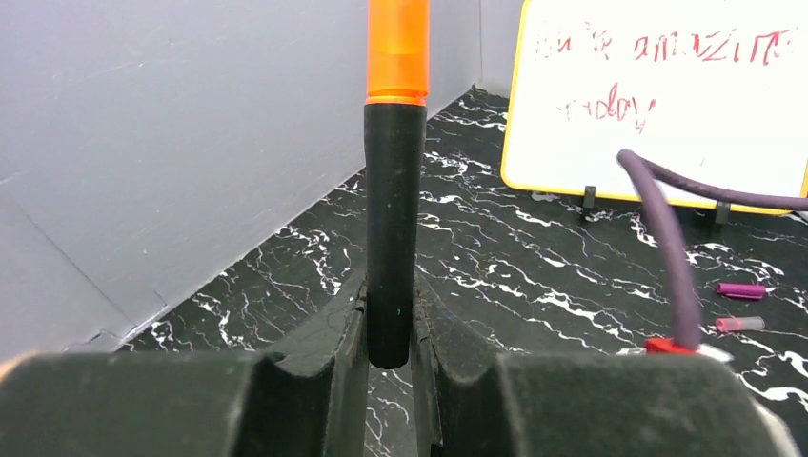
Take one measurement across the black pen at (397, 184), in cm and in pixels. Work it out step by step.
Physical size ≈ 1.4 cm
Opposite edges: (367, 183), (418, 185)
Apparent size = √((418 - 367)² + (185 - 183)²) = 51 px
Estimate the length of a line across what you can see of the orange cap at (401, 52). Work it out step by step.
Physical size ≈ 1.5 cm
Opposite edges: (368, 51), (430, 53)
Apparent size = √((430 - 368)² + (53 - 51)²) = 62 px
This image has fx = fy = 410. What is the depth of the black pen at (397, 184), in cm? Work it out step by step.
Depth = focal length × physical size / apparent size = 410 × 1.4 / 51 = 11.3 cm
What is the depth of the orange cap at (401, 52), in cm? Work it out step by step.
Depth = focal length × physical size / apparent size = 410 × 1.5 / 62 = 9.9 cm
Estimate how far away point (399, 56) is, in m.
0.098
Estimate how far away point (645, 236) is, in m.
0.525
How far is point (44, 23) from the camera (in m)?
0.358
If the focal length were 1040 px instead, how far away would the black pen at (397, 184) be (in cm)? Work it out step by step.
Depth = focal length × physical size / apparent size = 1040 × 1.4 / 51 = 28.5 cm
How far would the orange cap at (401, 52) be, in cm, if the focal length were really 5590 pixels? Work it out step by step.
Depth = focal length × physical size / apparent size = 5590 × 1.5 / 62 = 135.2 cm
